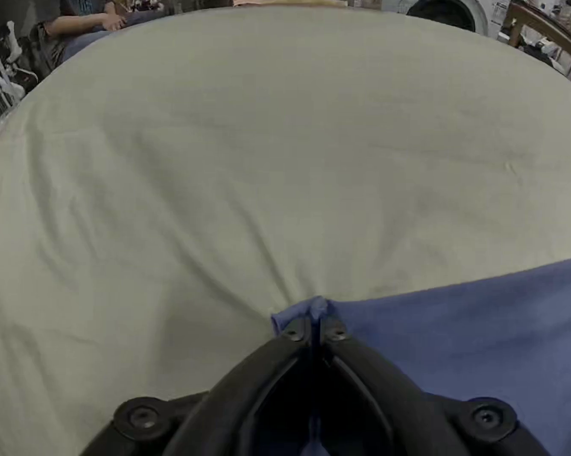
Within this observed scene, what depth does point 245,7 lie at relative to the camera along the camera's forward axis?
462 millimetres

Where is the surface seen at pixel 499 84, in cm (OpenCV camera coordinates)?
(30.6, -20.6, 21.4)

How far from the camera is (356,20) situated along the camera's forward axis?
1.135ft

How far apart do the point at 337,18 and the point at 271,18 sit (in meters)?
0.132

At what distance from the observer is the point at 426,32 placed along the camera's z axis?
336 millimetres

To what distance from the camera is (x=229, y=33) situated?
0.992 ft

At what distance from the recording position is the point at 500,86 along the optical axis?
8.34 inches

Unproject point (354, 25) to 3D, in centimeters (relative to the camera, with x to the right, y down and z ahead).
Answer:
(11.4, -36.0, 31.9)

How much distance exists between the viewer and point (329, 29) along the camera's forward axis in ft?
0.975

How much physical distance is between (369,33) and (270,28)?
162 mm

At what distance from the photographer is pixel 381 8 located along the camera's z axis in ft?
2.078

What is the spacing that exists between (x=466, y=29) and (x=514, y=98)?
0.918 meters

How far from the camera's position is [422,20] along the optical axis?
16.90 inches

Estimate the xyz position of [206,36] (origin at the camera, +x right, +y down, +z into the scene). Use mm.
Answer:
(-141, -311, 306)

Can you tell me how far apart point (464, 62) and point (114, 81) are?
20.60 inches

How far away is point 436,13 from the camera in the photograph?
0.593 m
